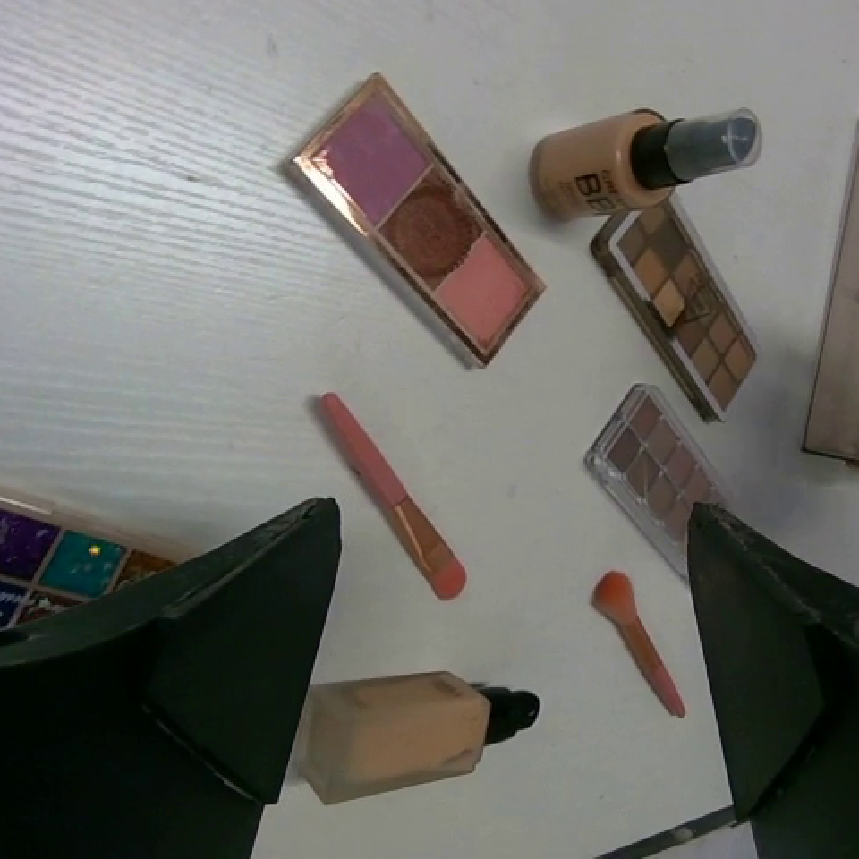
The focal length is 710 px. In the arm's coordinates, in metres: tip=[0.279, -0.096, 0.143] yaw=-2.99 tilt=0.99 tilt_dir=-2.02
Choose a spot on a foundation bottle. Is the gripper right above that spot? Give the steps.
Foundation bottle: at (623, 161)
Going straight down, the gripper lands at: (282, 449)
Offset right in the image ≈ 0.109 m
Offset up in the image ≈ 0.103 m
Image right, in the arm's axes = (cos(yaw), sin(yaw)) = (cos(-2.99), sin(-2.99)) = (-0.989, -0.151)
Image up, in the arm's axes = (-sin(yaw), cos(yaw)) = (0.151, -0.989)
Move = offset right × image right + offset up × image up = 0.109 × (-0.989, -0.151) + 0.103 × (0.151, -0.989) = (-0.092, -0.118) m
Target = tip + move = (0.279, -0.096) + (-0.092, -0.118) = (0.187, -0.214) m
Length of the move = √((-0.092)² + (-0.118)²) = 0.150 m
Lined up (within 0.02 m)? 0.150 ≥ 0.02, so no
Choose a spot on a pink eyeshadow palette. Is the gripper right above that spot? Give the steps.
Pink eyeshadow palette: at (373, 161)
Going straight down, the gripper lands at: (282, 449)
Offset right in the image ≈ 0.032 m
Offset up in the image ≈ 0.100 m
Image right, in the arm's axes = (cos(yaw), sin(yaw)) = (cos(-2.99), sin(-2.99)) = (-0.989, -0.151)
Image up, in the arm's axes = (-sin(yaw), cos(yaw)) = (0.151, -0.989)
Move = offset right × image right + offset up × image up = 0.032 × (-0.989, -0.151) + 0.100 × (0.151, -0.989) = (-0.017, -0.104) m
Target = tip + move = (0.279, -0.096) + (-0.017, -0.104) = (0.262, -0.200) m
Length of the move = √((-0.017)² + (-0.104)²) = 0.105 m
Lined up (within 0.02 m)? 0.105 ≥ 0.02, so no
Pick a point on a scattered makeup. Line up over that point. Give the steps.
Scattered makeup: at (650, 251)
Going straight down, the gripper lands at: (282, 449)
Offset right in the image ≈ 0.178 m
Offset up in the image ≈ 0.081 m
Image right, in the arm's axes = (cos(yaw), sin(yaw)) = (cos(-2.99), sin(-2.99)) = (-0.989, -0.151)
Image up, in the arm's axes = (-sin(yaw), cos(yaw)) = (0.151, -0.989)
Move = offset right × image right + offset up × image up = 0.178 × (-0.989, -0.151) + 0.081 × (0.151, -0.989) = (-0.164, -0.107) m
Target = tip + move = (0.279, -0.096) + (-0.164, -0.107) = (0.115, -0.203) m
Length of the move = √((-0.164)² + (-0.107)²) = 0.196 m
Lined up to begin with (within 0.02 m)? 0.196 ≥ 0.02, so no
